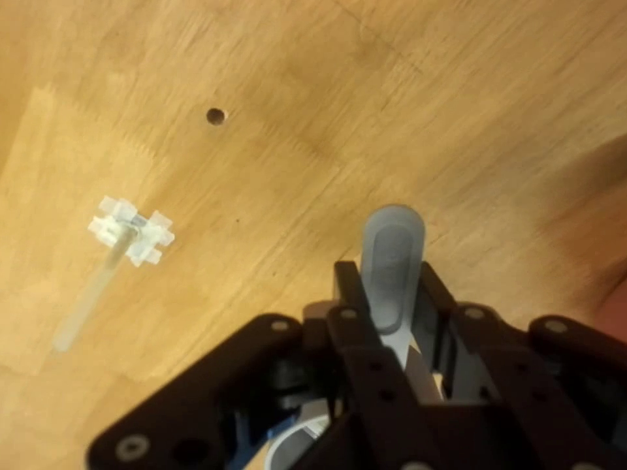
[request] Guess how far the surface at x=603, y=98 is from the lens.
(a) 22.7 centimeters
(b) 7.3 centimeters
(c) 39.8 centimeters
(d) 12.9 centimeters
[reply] (a) 22.7 centimeters
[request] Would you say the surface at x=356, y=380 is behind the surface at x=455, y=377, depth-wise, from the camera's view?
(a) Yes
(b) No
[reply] (b) No
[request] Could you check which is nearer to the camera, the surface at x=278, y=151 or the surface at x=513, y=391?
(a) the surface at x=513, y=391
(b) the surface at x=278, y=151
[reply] (a) the surface at x=513, y=391
